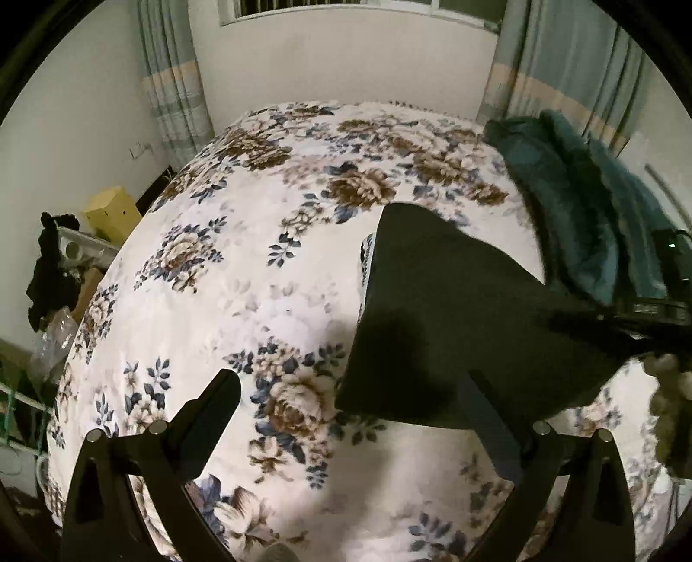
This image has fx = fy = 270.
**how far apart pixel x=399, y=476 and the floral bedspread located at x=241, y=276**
distance from pixel x=399, y=476 to the floral bedspread located at x=241, y=276 is roughly 40.9 cm

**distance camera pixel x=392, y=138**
From the viewpoint of this photo, pixel x=392, y=138 is 70.9 cm away.

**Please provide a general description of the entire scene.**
The scene shows a room with a large surface covered in pale, flower-patterned fabric, on which a dark cloth is lying. Another robotic arm or gripper appears to reach the cloth from the right, while black gripper fingers are visible along the lower edge. Curtains hang at the back, dark teal fabric is piled at the right, and assorted items sit at the left.

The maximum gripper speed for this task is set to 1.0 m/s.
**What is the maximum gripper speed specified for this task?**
The maximum gripper speed specified for this task is 1.0 m/s.

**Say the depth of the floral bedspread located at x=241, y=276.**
The z-distance from the camera to the floral bedspread located at x=241, y=276 is 44.8 cm.

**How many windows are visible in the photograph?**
One window.

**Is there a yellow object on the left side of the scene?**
Yes, a yellow object is visible on the left side of the scene.

